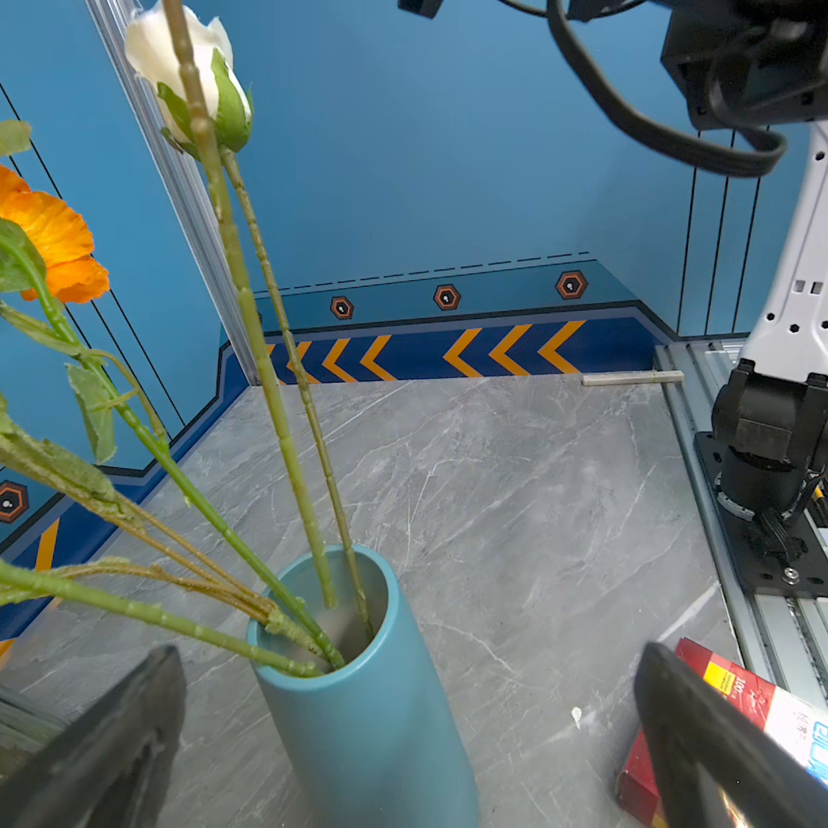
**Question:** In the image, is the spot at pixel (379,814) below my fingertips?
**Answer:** Yes.

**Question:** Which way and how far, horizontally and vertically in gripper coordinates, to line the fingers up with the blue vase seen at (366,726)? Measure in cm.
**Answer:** The alignment correction needed for the blue vase seen at (366,726) in the tool frame is 1.8 cm to the left and 11.6 cm down.

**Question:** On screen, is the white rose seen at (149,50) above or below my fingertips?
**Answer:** In the picture, the white rose seen at (149,50) is above the fingertips.

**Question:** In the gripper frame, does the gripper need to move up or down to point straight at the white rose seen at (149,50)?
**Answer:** In gripper coordinates, pointing straight at the white rose seen at (149,50) requires the gripper to move up.

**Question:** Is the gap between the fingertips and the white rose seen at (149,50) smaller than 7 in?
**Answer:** No.

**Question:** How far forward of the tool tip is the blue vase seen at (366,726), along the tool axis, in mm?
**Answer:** Looks like 59 mm.

